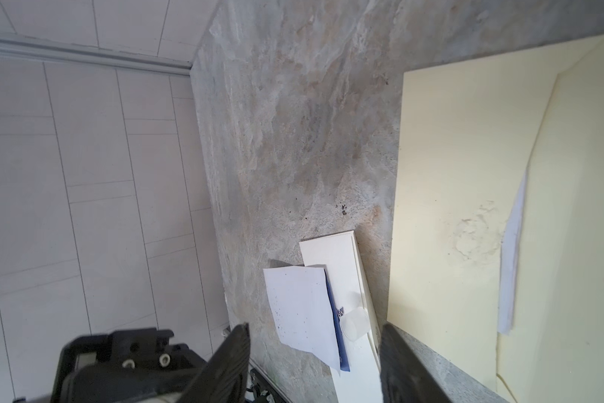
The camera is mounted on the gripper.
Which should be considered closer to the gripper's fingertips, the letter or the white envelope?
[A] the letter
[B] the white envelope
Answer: A
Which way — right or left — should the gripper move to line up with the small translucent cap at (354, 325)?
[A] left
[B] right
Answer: B
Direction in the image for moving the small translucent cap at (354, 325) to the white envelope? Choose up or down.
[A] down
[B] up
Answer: B
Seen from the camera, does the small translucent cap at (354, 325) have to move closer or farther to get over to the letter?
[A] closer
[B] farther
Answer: A
